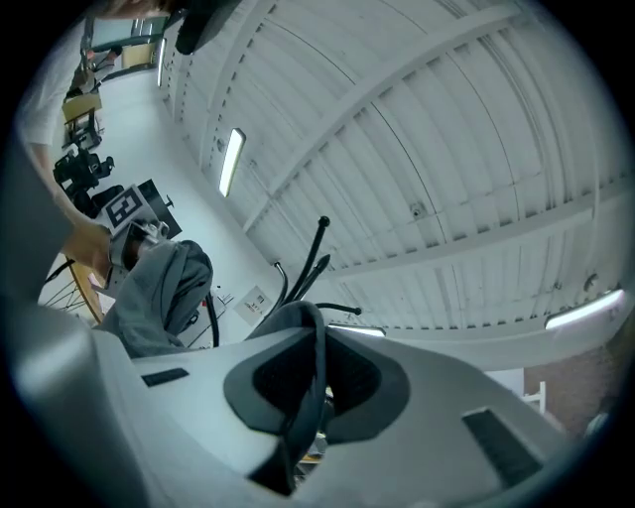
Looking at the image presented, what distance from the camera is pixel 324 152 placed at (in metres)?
1.325

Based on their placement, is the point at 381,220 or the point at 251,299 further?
the point at 251,299

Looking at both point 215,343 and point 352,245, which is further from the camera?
point 352,245

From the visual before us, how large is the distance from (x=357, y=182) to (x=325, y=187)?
14.62 inches

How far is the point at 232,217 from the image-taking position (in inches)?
112.16

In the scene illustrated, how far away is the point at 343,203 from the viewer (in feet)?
5.155

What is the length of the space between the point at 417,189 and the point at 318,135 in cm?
95.3

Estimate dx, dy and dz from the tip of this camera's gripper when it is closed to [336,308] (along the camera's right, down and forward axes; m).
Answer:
(0.053, 0.093, 0.260)

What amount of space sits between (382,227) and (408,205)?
0.352m

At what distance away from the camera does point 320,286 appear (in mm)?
2849

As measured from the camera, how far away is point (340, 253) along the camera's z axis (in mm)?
2052

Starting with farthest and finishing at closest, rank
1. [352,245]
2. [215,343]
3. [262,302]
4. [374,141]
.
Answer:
[262,302]
[352,245]
[374,141]
[215,343]

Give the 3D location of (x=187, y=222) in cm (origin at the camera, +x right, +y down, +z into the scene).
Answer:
(-246.4, -52.8, 224.1)

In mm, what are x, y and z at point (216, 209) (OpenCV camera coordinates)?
(-2087, -842, 2661)

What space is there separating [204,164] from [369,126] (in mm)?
3329

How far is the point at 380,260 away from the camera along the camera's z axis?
5.654ft

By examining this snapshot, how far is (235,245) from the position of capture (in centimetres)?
272.3

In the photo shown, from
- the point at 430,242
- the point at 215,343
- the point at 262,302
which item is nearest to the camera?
the point at 215,343

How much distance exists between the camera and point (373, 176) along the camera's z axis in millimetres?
1228

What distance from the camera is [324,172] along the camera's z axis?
1.460m

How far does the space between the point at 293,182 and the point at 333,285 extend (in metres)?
1.791

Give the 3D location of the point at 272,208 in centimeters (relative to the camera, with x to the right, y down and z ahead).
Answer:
(-74.0, -67.2, 228.0)

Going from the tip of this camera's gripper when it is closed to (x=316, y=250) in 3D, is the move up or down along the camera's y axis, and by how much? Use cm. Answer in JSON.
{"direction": "up", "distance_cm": 5.4}

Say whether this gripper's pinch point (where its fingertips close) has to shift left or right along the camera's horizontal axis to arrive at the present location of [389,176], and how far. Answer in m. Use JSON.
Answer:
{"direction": "right", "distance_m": 0.621}

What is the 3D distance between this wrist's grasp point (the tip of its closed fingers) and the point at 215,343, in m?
0.235

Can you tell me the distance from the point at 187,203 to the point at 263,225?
1.633 metres
